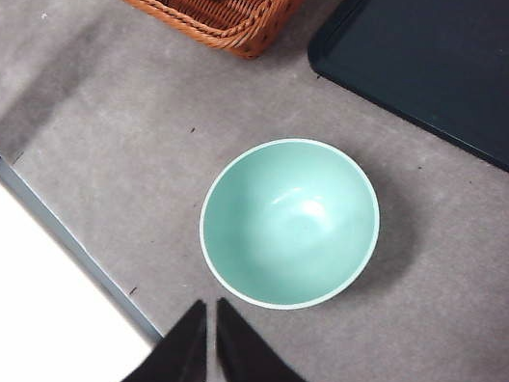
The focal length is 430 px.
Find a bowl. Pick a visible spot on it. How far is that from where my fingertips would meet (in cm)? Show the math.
Where the fingertips would meet: at (212, 313), depth ~ 12.3 cm
Bowl: at (288, 222), depth ~ 34.1 cm
Ahead = object depth - fingertip depth = 34.1 - 12.3 = 21.8 cm
Right of the fingertips ~ 6.1 cm
Down from the fingertips ~ -1.9 cm
Distance = sqrt(ahead**2 + right**2 + down**2) = sqrt(21.8**2 + 6.1**2 + (-1.9)**2) = 22.7 cm
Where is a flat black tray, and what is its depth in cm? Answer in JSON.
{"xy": [426, 60], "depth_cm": 34.6}
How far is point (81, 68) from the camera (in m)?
0.50
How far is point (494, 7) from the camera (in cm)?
34.0
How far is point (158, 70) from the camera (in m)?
0.45
